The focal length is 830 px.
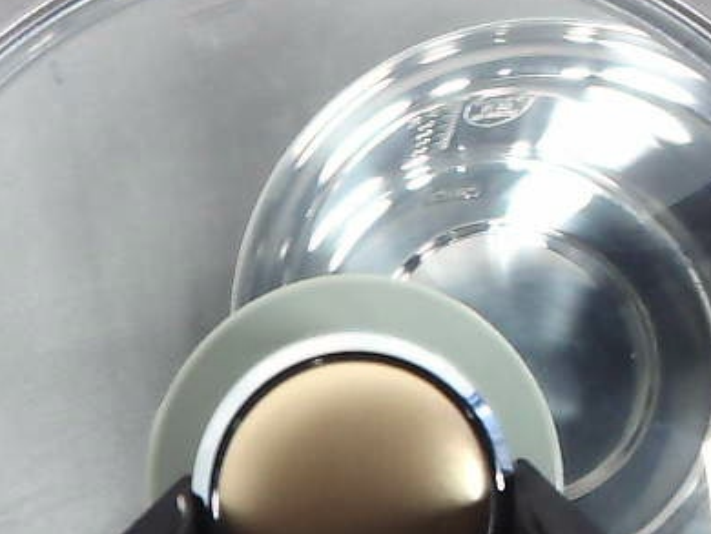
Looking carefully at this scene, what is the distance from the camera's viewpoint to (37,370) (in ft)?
1.406

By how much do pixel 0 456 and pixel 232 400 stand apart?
35.3cm

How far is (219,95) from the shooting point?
468mm

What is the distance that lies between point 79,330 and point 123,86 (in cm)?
14.4

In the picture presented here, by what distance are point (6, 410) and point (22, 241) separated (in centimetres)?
9.0

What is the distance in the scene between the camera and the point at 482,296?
404 millimetres

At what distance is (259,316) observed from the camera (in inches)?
5.08

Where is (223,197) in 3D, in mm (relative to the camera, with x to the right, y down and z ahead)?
(-72, -38, 452)

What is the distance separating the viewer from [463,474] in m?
0.111

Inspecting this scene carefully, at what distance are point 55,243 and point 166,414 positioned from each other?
34.3 cm

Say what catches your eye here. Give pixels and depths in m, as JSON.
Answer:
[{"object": "steamer", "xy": [617, 328], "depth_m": 0.394}]

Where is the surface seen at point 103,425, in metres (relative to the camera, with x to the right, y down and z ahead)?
(-0.128, 0.081, 0.422)

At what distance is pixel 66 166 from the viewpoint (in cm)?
45.7

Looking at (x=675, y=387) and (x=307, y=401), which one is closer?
(x=307, y=401)

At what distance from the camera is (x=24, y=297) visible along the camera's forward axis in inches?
17.25

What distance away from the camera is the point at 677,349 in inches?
14.14

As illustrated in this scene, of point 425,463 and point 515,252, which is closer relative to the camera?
point 425,463

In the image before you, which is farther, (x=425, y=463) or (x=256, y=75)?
(x=256, y=75)
